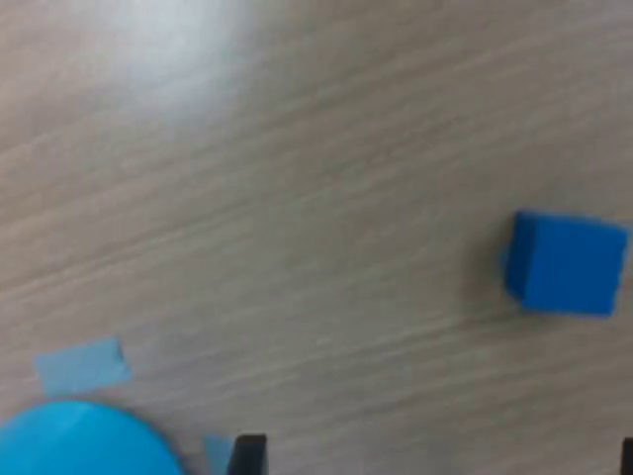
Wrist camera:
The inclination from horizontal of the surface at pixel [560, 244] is 7 degrees.
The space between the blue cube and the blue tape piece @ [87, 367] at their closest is 5.2 inches.
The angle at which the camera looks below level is 78 degrees.
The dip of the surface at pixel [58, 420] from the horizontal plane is 85 degrees.
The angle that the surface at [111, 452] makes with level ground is 85 degrees.
